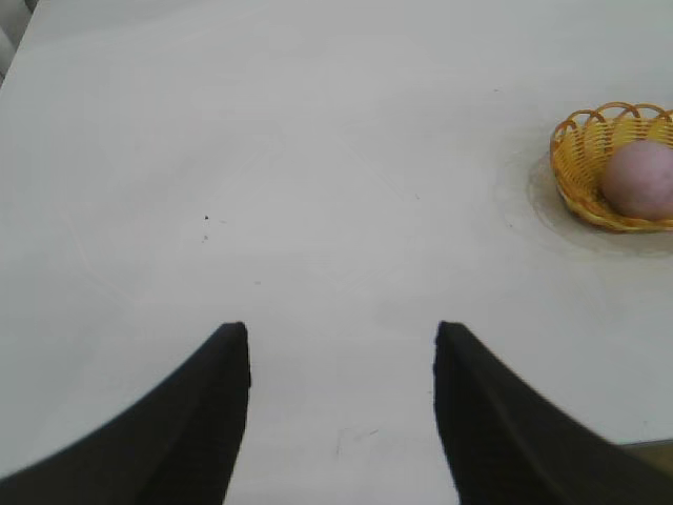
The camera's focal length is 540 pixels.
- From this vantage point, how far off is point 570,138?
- About 43.1 cm from the camera.
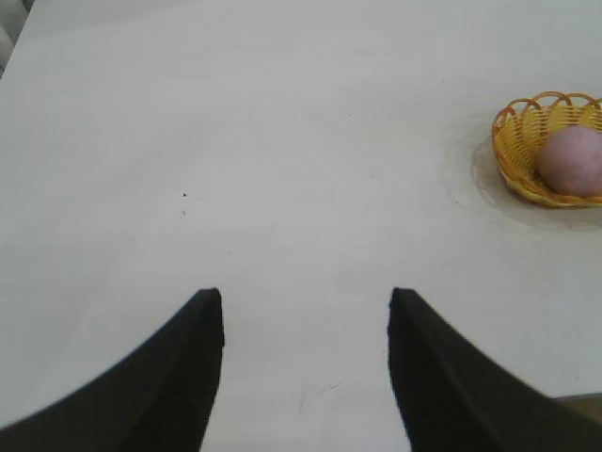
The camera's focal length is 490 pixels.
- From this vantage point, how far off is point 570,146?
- About 39.5 cm from the camera.
